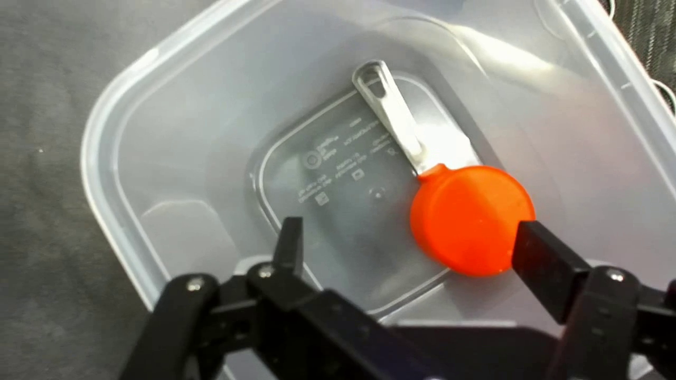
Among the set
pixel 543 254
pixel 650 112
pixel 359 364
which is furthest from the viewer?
pixel 650 112

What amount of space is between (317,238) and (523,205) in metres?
0.109

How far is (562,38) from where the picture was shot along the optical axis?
0.684 ft

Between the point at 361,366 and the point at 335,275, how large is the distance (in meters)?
0.144

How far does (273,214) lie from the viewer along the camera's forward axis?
218 millimetres

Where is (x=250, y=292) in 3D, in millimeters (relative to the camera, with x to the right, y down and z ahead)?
(-25, 28, 108)

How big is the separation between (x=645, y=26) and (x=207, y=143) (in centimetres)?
130.7

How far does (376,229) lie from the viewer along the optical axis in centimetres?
21.6

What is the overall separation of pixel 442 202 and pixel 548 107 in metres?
0.083

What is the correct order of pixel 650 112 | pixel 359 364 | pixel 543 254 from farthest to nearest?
pixel 650 112
pixel 543 254
pixel 359 364

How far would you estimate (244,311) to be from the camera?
0.358 ft

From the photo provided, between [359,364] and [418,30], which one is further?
[418,30]

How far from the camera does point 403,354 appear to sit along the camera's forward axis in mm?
74

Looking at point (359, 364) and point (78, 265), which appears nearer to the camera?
point (359, 364)

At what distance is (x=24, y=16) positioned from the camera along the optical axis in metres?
0.223

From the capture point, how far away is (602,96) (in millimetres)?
209

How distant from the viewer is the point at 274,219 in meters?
0.218

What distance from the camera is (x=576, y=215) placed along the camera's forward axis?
0.212 meters

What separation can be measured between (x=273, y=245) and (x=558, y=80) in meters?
0.181

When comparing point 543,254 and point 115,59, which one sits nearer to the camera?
point 543,254

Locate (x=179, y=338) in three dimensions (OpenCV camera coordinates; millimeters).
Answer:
(-35, 33, 85)

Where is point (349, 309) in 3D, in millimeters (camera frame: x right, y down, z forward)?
(2, 28, 90)

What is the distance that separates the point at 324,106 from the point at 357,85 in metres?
0.021
